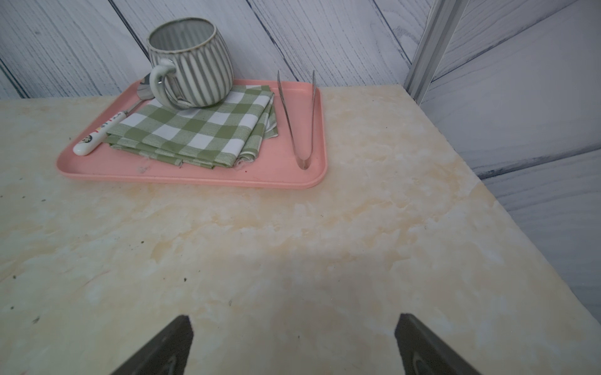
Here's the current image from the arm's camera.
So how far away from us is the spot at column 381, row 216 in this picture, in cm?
Around 22.1cm.
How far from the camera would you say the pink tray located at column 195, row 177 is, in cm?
I'd say 22.7cm.
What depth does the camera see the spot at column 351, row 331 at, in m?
Estimated at 0.160m.
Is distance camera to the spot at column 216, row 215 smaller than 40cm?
Yes
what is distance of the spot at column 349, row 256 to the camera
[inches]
Close to 7.7in.
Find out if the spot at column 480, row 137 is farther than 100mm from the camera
Yes
